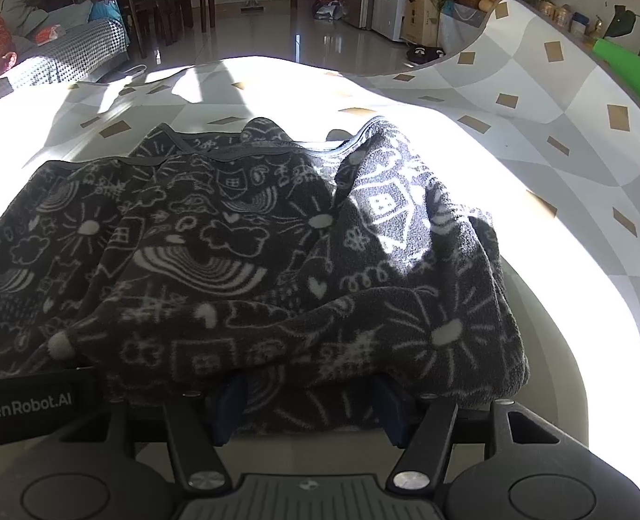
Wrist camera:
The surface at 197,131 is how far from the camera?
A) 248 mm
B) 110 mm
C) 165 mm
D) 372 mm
D)
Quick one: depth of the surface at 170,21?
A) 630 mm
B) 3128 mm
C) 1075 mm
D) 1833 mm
D)
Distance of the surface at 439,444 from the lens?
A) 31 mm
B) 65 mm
B)
